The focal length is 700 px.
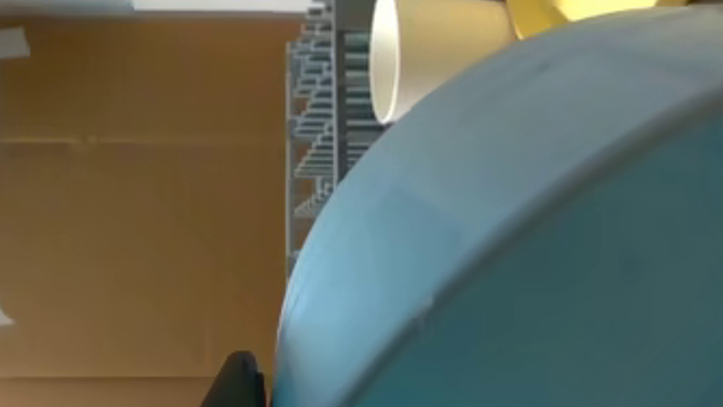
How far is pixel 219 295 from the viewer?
3.702ft

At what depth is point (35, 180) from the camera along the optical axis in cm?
108.4

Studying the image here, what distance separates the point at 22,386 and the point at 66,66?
0.521 meters

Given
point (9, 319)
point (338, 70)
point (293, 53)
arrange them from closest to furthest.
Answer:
1. point (338, 70)
2. point (293, 53)
3. point (9, 319)

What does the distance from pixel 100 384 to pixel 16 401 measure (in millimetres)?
136

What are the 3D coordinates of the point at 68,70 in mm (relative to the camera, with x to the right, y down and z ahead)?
(-485, -220, 1098)

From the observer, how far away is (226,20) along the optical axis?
1144 mm

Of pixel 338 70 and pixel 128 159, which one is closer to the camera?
pixel 338 70

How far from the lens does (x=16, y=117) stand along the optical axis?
1082 millimetres

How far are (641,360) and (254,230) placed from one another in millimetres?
1019

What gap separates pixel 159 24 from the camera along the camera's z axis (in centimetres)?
112.5

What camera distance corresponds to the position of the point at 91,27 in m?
1.106

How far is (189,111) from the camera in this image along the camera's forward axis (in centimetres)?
113.0

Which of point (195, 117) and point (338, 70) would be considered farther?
point (195, 117)

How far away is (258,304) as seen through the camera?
113.8 cm

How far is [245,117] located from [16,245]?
426 millimetres

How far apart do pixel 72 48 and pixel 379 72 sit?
2.818 feet

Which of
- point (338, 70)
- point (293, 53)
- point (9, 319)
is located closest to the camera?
point (338, 70)

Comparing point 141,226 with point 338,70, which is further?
point 141,226

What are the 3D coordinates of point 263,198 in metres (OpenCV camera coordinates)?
(-0.164, -0.010, 1.146)

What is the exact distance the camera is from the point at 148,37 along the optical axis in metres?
1.121

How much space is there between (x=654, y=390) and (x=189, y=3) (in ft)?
3.551

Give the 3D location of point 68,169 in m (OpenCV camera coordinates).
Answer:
(-0.479, -0.054, 1.093)
